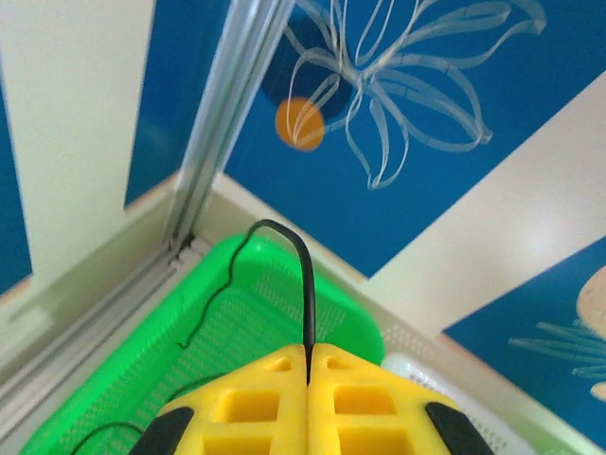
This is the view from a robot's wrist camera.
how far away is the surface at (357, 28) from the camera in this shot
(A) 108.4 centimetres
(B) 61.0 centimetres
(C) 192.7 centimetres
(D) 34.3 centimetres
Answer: D
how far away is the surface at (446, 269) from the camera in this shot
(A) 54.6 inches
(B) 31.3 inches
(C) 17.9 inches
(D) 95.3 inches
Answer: C
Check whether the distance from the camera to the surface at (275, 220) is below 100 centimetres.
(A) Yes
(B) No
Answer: A
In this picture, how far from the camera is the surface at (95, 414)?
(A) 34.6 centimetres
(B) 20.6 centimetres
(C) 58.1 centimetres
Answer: A
